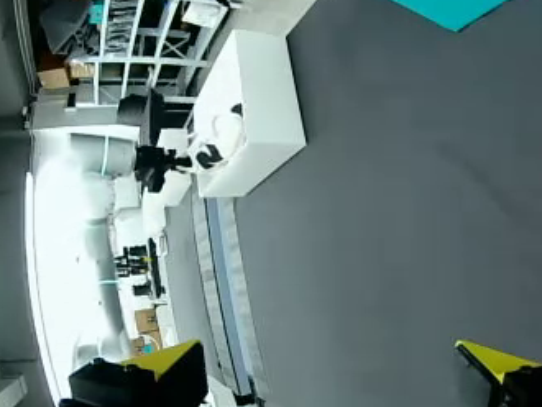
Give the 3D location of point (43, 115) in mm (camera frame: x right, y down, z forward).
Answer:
(-3513, -1343, 4300)

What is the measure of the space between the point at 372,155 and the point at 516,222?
27.5 cm

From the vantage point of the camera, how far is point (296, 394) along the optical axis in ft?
2.77

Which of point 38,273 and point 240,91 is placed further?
point 38,273

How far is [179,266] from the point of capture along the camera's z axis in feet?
6.95

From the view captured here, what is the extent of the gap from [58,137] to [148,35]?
6.425ft

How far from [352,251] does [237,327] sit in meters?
0.87

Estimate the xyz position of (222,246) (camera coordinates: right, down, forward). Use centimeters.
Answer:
(-18.2, 15.9, 126.7)

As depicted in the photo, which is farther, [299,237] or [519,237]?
[299,237]

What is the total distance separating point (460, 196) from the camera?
0.40 m

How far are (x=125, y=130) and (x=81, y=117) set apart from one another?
0.77 metres

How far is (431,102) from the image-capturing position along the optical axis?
1.438 ft

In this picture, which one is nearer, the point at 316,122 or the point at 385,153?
the point at 385,153

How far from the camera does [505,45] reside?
0.32 m

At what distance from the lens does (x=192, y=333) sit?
2002 millimetres

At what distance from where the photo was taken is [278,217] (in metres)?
0.86

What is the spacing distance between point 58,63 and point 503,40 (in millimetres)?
5032

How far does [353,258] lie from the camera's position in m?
0.61

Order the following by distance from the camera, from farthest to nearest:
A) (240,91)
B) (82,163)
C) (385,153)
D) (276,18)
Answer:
(276,18) > (82,163) > (240,91) > (385,153)

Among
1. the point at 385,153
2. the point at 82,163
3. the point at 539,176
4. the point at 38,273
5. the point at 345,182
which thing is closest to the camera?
the point at 539,176

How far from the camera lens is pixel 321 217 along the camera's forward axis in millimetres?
697

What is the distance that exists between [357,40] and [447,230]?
381 mm

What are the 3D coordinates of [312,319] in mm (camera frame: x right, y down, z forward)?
(90, 262, 746)
